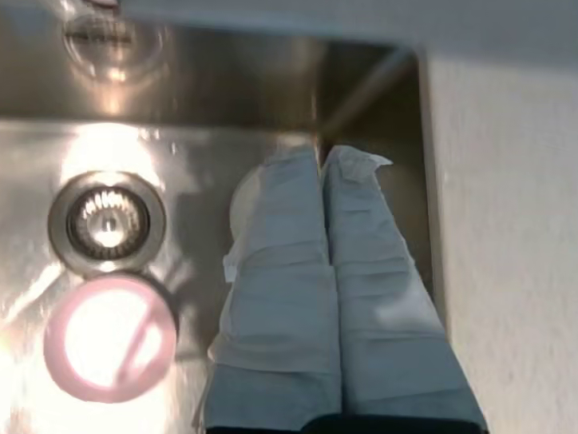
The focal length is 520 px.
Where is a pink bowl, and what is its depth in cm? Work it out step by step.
Location: (110, 338)
Edges: (43, 346), (176, 332)
Apparent size = sqrt((176 - 43)**2 + (346 - 332)**2) = 134 px
Physical size ~ 13.7 cm
Depth = focal length * physical size / apparent size = 520 * 13.7 / 134 = 53.2 cm
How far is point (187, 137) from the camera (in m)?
0.59
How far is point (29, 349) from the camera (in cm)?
53.0
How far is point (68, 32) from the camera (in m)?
0.40
